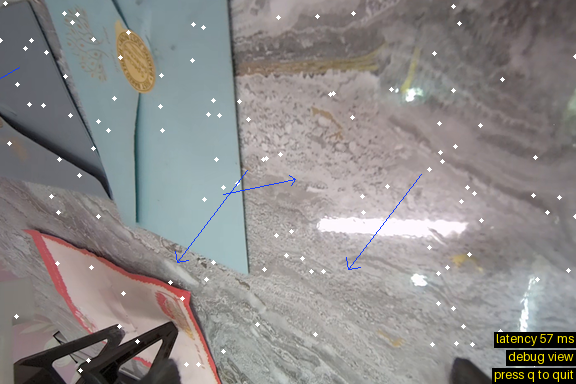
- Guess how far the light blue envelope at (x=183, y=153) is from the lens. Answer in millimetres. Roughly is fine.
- approx. 152 mm
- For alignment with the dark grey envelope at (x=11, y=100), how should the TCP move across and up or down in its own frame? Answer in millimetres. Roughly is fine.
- left: 216 mm and up: 68 mm
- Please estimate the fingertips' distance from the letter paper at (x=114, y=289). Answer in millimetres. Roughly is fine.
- approx. 289 mm
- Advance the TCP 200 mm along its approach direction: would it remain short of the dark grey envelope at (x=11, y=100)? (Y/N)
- N
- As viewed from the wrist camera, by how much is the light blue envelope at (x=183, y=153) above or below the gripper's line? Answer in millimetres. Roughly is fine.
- up: 48 mm
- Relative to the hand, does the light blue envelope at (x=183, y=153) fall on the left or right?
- left
